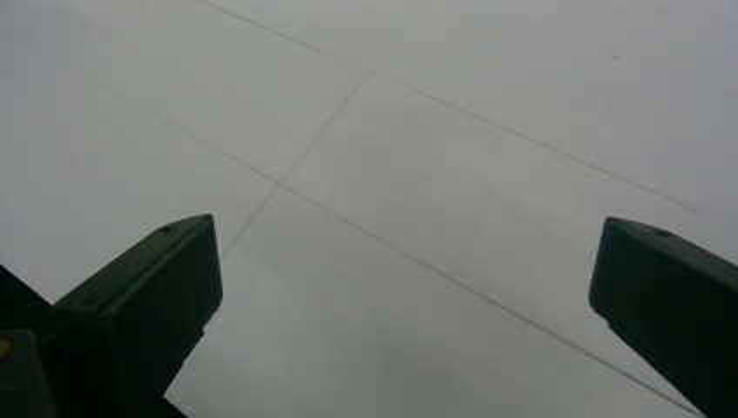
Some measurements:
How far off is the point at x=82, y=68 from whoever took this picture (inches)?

9.8 inches

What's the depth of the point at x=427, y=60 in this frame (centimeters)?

23.6 centimeters

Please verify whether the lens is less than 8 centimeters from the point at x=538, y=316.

No

